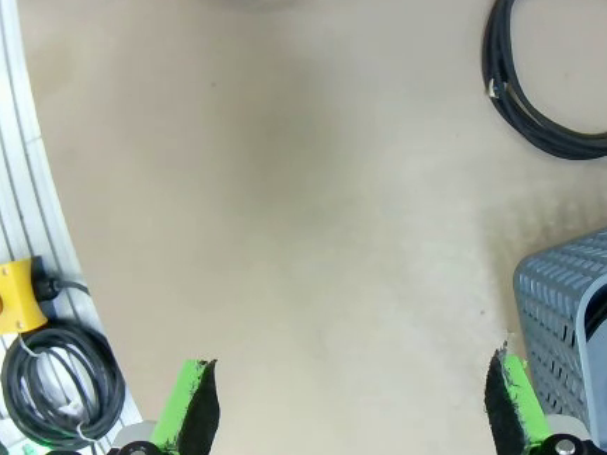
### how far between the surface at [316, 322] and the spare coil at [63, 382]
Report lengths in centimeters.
Best guess: 35.0 centimeters.

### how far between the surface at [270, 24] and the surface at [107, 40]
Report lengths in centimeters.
Best guess: 12.6 centimeters.

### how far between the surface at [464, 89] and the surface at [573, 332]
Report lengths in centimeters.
Best guess: 18.8 centimeters.

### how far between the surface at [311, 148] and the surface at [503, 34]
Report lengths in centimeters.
Best guess: 15.9 centimeters.

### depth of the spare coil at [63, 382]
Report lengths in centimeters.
Around 52.4 centimeters.

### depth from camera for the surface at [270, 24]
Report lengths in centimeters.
34.0 centimeters from the camera.

